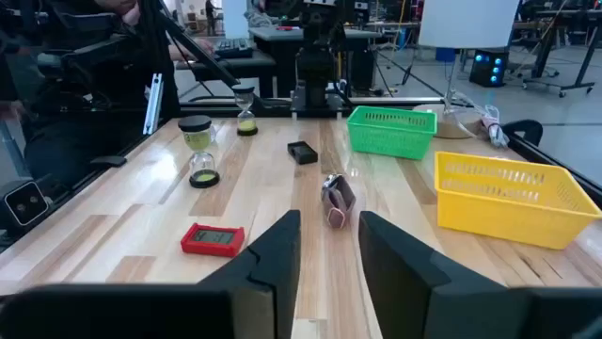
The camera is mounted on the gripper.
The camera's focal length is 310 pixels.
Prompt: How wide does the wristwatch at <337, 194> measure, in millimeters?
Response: About 45 mm, judging by the image.

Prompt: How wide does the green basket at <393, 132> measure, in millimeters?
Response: About 140 mm, judging by the image.

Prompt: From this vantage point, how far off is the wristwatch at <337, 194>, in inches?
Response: The camera is 15.3 in from the wristwatch at <337, 194>.

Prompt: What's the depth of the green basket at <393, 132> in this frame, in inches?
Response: Estimated at 20.8 in.

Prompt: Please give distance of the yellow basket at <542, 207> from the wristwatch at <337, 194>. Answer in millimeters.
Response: Close to 215 mm.

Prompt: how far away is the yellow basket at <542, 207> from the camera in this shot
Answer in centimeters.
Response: The depth is 30.8 cm.

